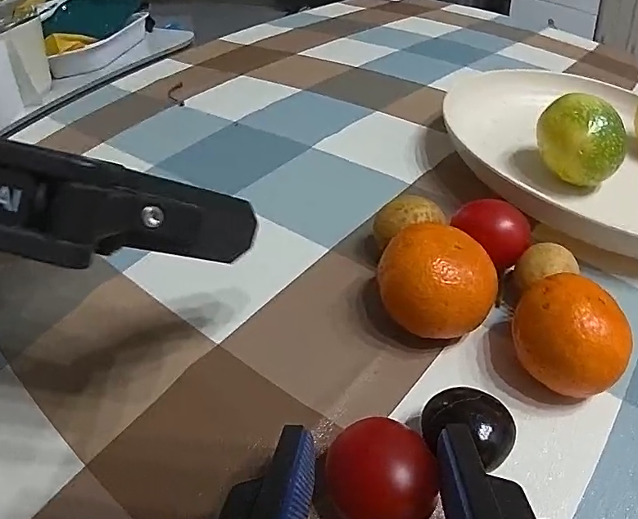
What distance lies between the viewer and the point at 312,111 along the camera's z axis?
1.061 ft

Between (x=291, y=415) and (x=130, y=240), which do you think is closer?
(x=130, y=240)

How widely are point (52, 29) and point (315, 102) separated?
27.06 inches

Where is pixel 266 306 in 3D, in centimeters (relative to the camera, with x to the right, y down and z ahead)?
(-2.0, 1.8, 19.2)

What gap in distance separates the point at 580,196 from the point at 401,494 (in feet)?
0.641

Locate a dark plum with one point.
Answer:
[472, 416]

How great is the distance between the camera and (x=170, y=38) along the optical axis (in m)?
0.851

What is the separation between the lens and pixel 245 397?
6.32 inches

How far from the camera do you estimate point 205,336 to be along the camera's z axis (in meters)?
0.181

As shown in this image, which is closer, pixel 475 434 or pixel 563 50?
pixel 475 434

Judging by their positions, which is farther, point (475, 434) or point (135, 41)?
point (135, 41)

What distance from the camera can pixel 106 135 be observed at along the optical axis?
324 millimetres

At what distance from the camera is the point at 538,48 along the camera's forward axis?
0.454m

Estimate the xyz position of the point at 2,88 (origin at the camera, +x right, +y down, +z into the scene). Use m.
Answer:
(-0.472, -0.264, 0.608)

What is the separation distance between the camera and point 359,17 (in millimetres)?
525

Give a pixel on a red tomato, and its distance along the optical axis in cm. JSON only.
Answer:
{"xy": [379, 476], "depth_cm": 11.0}

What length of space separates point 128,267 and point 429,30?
16.27 inches

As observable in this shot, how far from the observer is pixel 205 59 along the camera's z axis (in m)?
0.432

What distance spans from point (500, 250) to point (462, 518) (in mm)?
121
